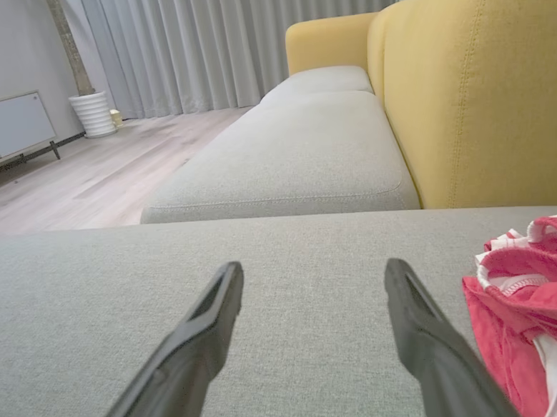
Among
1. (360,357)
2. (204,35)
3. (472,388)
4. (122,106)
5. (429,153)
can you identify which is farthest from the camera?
(122,106)

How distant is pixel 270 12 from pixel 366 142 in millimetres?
3210

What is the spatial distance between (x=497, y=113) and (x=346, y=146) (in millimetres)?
353

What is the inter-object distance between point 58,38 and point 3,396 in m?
3.87

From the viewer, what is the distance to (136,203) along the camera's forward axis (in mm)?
1733

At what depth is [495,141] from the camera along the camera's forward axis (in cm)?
49.5

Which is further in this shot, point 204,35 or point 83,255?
point 204,35

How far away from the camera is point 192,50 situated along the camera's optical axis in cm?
379.2

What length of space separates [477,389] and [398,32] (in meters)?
1.14

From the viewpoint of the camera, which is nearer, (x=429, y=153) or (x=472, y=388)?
(x=472, y=388)

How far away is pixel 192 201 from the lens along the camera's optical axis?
70.5cm

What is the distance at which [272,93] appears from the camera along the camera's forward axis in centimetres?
190.1

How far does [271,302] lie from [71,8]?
4247 mm

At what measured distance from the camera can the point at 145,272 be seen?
399mm

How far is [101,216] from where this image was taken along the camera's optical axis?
1.64 metres

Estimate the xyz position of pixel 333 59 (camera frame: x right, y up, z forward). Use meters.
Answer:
(0.418, 1.114, 2.726)

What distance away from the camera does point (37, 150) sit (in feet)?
9.49

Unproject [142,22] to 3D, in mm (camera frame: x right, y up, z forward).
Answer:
(-1334, 1835, 3757)

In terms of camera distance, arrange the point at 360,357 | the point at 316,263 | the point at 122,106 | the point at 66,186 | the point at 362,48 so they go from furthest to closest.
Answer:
the point at 122,106 → the point at 362,48 → the point at 66,186 → the point at 316,263 → the point at 360,357

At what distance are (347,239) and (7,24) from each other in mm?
3566

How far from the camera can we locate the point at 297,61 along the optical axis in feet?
9.23

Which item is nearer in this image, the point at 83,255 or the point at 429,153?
the point at 83,255

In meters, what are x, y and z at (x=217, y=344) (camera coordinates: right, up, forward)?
(-0.015, -0.033, 0.083)
